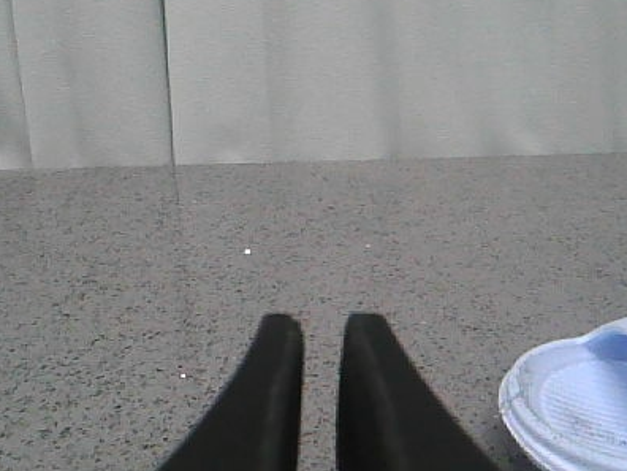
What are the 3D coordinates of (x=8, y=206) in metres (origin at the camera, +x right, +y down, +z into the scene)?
(-0.223, -0.022, 0.579)

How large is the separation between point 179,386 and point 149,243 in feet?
0.560

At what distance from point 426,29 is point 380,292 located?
29.2 cm

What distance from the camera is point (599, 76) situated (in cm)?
61.7

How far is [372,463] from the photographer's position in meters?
0.083

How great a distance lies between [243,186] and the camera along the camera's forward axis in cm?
59.5

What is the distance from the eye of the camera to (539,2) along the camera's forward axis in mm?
600

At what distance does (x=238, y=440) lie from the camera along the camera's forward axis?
0.081m

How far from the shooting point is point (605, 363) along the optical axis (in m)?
0.306

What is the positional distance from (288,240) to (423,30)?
0.241 m

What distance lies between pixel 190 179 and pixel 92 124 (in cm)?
10.4

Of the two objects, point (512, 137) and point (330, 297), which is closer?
point (330, 297)

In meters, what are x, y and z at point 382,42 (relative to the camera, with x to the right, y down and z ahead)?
(0.056, -0.157, 0.623)

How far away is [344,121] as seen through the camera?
641 millimetres

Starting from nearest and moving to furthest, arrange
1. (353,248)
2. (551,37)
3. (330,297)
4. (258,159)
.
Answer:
(330,297) → (353,248) → (551,37) → (258,159)

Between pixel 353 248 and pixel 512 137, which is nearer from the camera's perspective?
pixel 353 248

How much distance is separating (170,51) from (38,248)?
205 millimetres

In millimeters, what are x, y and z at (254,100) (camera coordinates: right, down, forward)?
(-49, -110, 634)

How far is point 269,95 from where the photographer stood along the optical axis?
2.074 ft

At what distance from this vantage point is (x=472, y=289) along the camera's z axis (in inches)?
16.36

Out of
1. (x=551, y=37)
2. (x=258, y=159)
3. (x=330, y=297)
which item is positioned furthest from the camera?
(x=258, y=159)

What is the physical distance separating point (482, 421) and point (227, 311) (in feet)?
0.483
